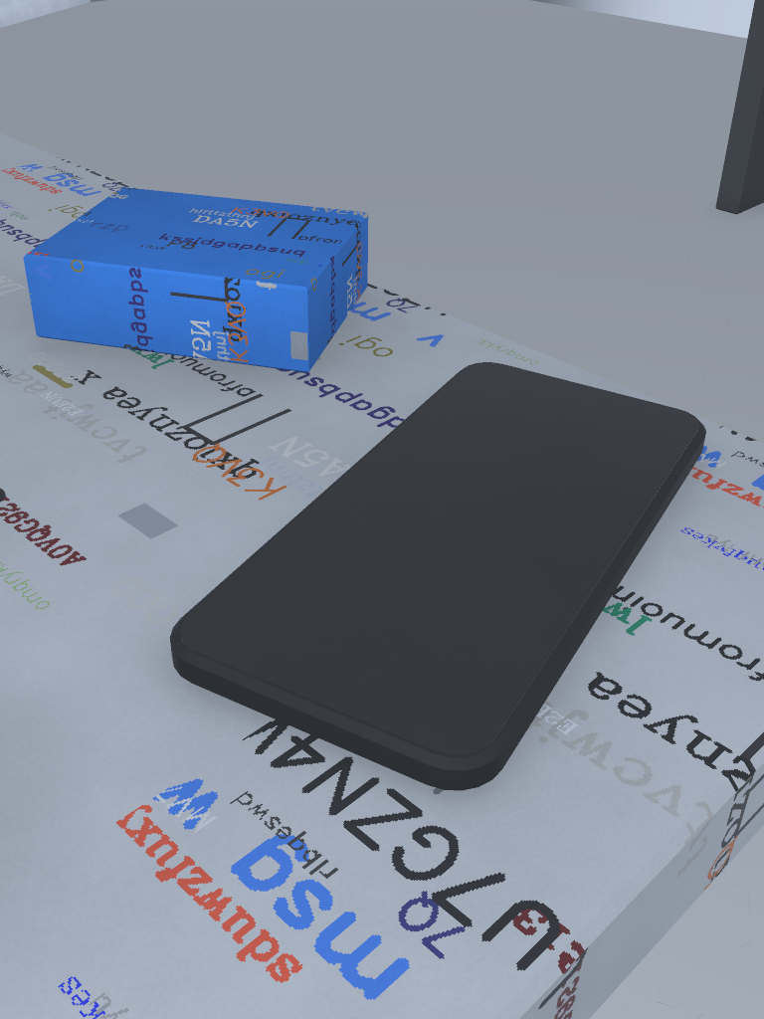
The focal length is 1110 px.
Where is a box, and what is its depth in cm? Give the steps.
Position in the image: (201, 278)
Endpoints: (24, 260), (360, 294)
Apparent size = √((360 - 24)² + (294 - 260)²) = 338 px
Physical size ≈ 10.6 cm
Depth = focal length · physical size / apparent size = 1110 · 10.6 / 338 = 34.8 cm
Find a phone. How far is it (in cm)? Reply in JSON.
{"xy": [446, 573], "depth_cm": 23.5}
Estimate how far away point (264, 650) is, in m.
0.214
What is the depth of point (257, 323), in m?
0.323
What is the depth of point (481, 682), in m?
0.207
